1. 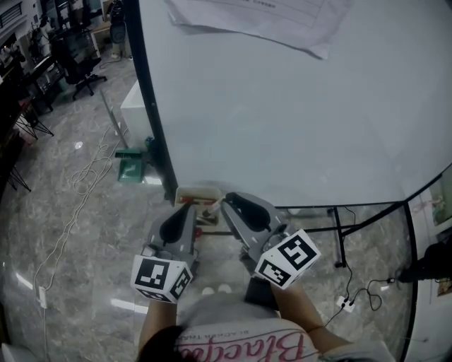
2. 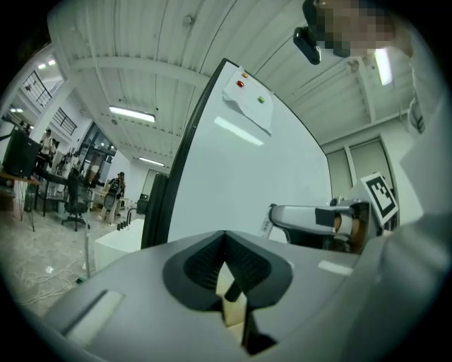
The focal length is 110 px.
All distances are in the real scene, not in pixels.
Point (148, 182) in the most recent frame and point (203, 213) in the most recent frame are 191 inches apart.
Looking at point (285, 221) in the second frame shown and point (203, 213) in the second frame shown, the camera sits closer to point (285, 221) in the second frame shown.
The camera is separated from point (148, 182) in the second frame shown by 152 inches.
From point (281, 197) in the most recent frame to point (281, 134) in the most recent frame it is 9 inches.
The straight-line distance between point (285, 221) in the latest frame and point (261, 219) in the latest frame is 5 inches.
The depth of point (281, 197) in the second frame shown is 11 inches.
